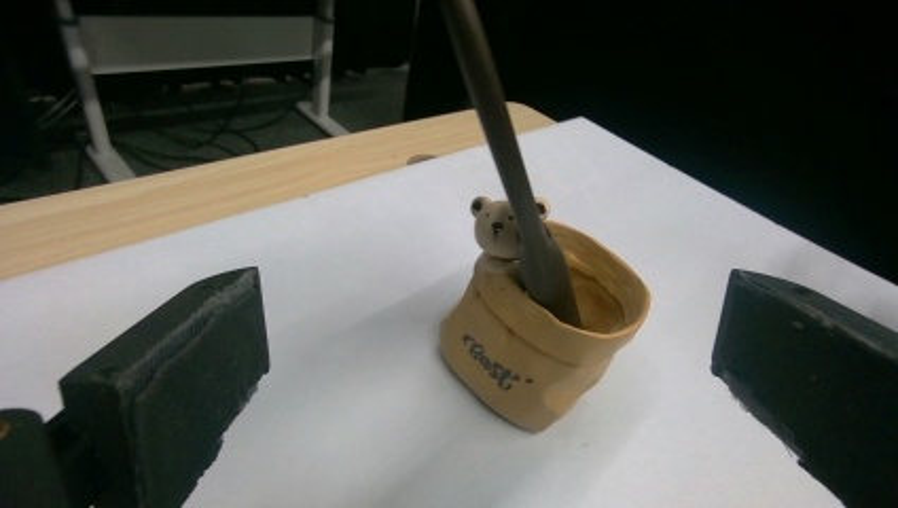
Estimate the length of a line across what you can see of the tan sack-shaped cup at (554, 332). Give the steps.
Physical span ≈ 7.4 cm
Opposite edges: (474, 270), (604, 371)
Span in pixels = √((604 - 474)² + (371 - 270)²) = 165 px
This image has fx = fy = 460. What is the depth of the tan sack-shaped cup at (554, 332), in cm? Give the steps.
Depth = focal length · physical span / span in pixels = 460 · 7.4 / 165 = 20.6 cm
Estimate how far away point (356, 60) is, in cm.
217.1
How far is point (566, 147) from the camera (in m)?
0.50
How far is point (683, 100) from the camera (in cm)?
114.8
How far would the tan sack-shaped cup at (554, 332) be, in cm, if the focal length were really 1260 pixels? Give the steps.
Depth = focal length · physical span / span in pixels = 1260 · 7.4 / 165 = 56.5 cm
